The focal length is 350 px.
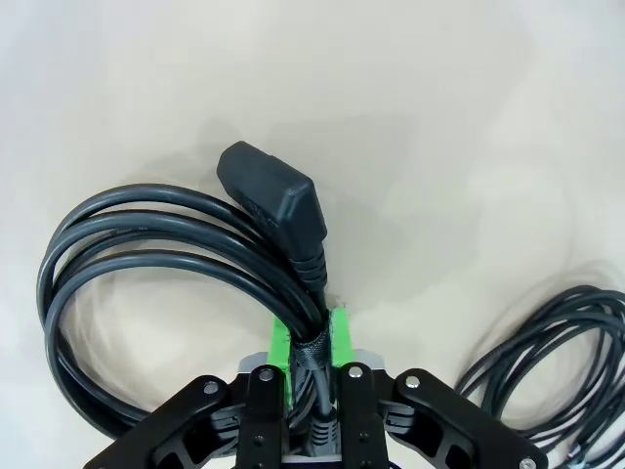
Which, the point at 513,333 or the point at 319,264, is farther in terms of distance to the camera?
the point at 513,333

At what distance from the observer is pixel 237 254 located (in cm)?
12.3

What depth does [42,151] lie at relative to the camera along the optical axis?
0.123 metres

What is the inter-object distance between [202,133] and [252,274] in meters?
0.057

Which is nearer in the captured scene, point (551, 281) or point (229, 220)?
point (229, 220)

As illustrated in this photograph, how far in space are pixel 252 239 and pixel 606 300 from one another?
7.77 inches

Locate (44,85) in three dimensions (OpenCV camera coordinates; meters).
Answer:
(-0.118, -0.069, 0.113)

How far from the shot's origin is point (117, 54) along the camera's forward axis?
0.375 ft

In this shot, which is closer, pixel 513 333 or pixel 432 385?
pixel 432 385

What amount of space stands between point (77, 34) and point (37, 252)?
0.103 m

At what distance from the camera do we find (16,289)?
0.141m

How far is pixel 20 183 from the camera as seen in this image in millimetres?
125

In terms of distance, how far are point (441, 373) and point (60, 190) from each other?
0.691 feet

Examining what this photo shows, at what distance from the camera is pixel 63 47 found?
0.109 meters

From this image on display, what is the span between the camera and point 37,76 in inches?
4.39

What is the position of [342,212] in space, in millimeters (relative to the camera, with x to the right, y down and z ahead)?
(13, -12, 142)

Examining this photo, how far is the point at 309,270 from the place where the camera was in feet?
0.402
